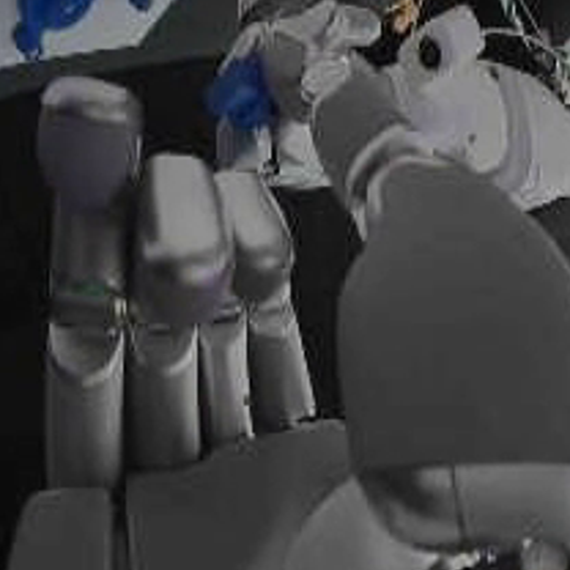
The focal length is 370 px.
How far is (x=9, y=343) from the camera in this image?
0.52m

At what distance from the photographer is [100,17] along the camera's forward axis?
0.27 meters

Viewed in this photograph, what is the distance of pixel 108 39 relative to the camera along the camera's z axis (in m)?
0.31

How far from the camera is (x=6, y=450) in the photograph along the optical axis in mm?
468

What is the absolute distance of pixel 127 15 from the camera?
0.30m

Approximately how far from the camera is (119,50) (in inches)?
13.68

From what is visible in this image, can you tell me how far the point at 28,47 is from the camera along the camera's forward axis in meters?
0.21
